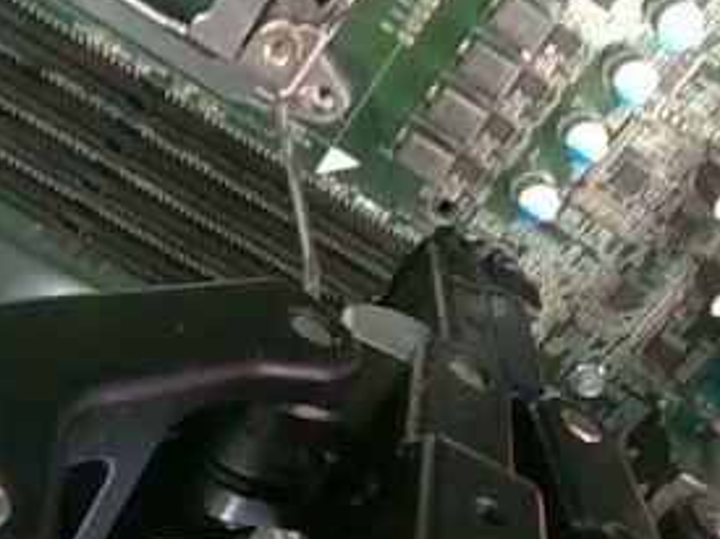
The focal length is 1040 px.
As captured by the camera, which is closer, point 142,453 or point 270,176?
point 142,453

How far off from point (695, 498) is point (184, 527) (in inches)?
2.31

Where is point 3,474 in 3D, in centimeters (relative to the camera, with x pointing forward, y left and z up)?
(7.3, 2.5, -1.4)

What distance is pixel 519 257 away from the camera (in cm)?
21.6

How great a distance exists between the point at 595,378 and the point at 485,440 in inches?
4.89

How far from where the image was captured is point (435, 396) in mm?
110

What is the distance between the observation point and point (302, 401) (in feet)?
0.349

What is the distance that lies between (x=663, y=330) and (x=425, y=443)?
136mm

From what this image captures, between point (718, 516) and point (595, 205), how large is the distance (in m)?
0.102

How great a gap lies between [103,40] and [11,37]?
1.7 cm

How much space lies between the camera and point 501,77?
19.1 centimetres

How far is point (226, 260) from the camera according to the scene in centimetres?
21.8

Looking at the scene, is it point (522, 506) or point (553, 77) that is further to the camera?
point (553, 77)

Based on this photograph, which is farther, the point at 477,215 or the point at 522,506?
the point at 477,215

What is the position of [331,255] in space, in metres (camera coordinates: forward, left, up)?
(0.216, 0.006, 0.003)

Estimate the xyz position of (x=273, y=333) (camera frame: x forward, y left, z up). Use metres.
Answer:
(0.106, 0.009, -0.007)

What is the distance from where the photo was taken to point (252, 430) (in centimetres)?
10.5

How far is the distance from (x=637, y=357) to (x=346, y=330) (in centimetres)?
12.7

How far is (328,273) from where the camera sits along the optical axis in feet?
0.714

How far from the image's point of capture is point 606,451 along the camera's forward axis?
119 millimetres

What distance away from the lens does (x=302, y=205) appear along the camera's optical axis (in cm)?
21.0
